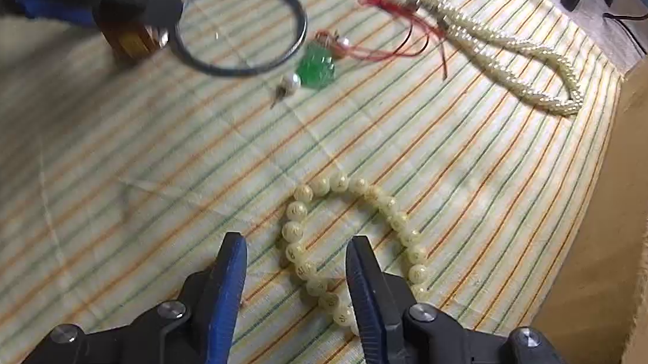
1. Please tell me the depth of the small green pendant at pixel <316, 67> as seen from the camera. Reply in plain English.
Its depth is about 7 inches.
